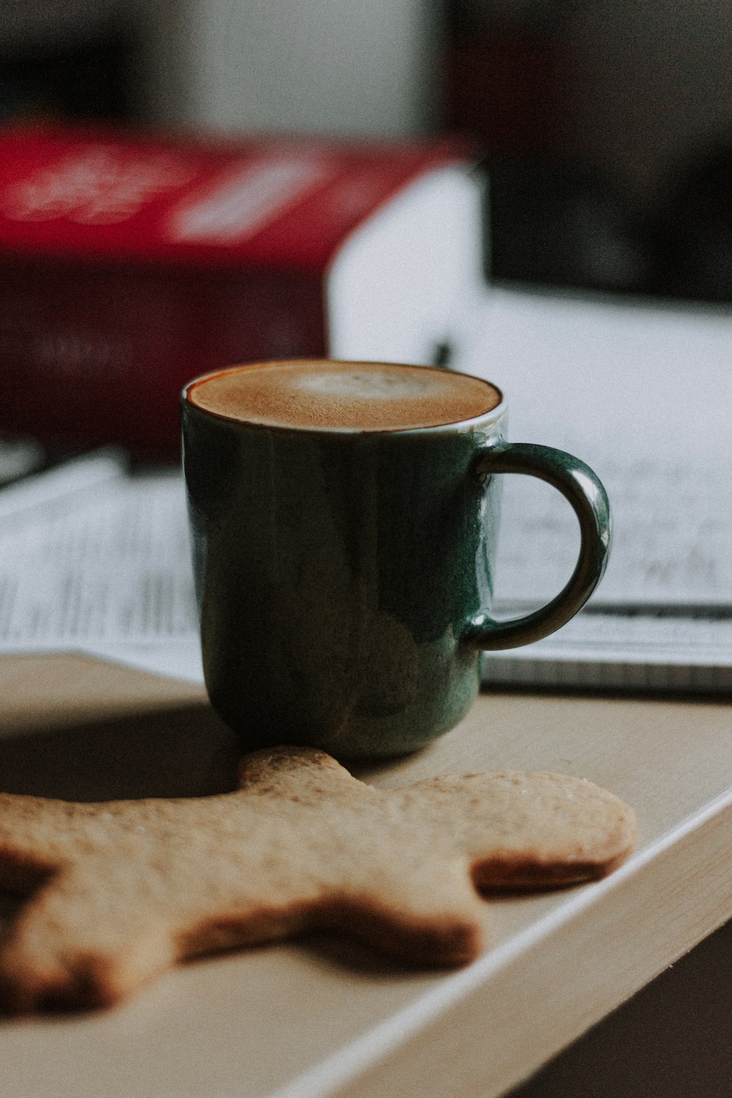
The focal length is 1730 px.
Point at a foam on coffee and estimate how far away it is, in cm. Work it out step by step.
Pixel: (343, 394)
Endpoints: (188, 392), (499, 398)
Size in the image = √((499 - 188)² + (398 - 392)²) = 311 px
Physical size ≈ 7.6 cm
Depth = focal length · physical size / size in the image = 1730 · 7.6 / 311 = 42.3 cm
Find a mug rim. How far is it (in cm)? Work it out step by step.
Pixel: (345, 432)
Endpoints: (180, 394), (505, 410)
Size in the image = √((505 - 180)² + (410 - 394)²) = 325 px
Physical size ≈ 7.6 cm
Depth = focal length · physical size / size in the image = 1730 · 7.6 / 325 = 40.5 cm
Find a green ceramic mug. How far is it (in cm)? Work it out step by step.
Pixel: (360, 548)
Endpoints: (337, 756), (377, 364)
Size in the image = √((377 - 337)² + (756 - 364)²) = 394 px
Physical size ≈ 9.3 cm
Depth = focal length · physical size / size in the image = 1730 · 9.3 / 394 = 40.8 cm
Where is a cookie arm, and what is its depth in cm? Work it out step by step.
Pixel: (528, 826)
Endpoints: (405, 800), (634, 843)
Size in the image = √((634 - 405)² + (843 - 800)²) = 233 px
Physical size ≈ 5.1 cm
Depth = focal length · physical size / size in the image = 1730 · 5.1 / 233 = 37.9 cm
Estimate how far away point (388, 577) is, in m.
0.401
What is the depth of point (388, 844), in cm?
36.7
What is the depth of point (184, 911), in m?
0.346
